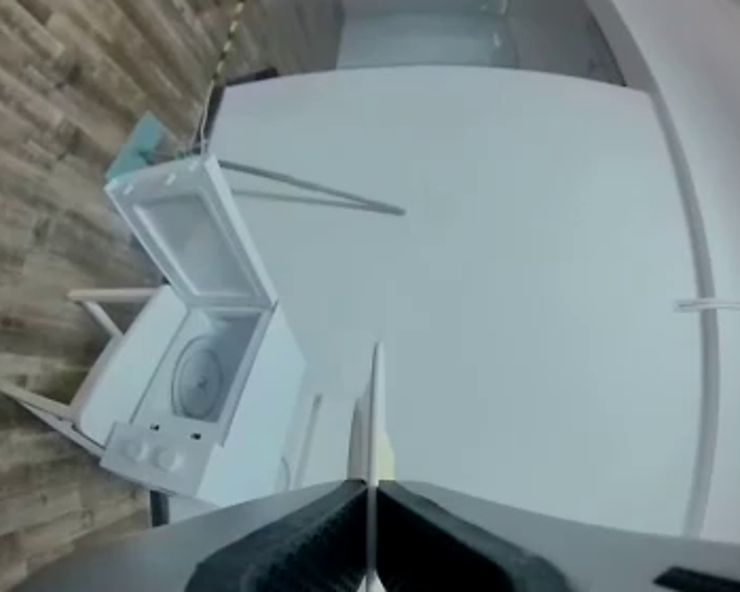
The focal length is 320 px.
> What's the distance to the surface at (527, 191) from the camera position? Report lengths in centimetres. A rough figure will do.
104 centimetres
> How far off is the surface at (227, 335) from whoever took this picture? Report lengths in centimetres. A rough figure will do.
77 centimetres
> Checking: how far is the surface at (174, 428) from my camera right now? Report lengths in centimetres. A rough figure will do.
50 centimetres
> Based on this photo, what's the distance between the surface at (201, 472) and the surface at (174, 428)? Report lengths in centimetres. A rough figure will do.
14 centimetres
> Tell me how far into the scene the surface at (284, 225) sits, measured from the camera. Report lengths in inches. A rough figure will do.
45 inches
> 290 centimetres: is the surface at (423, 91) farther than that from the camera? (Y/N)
N
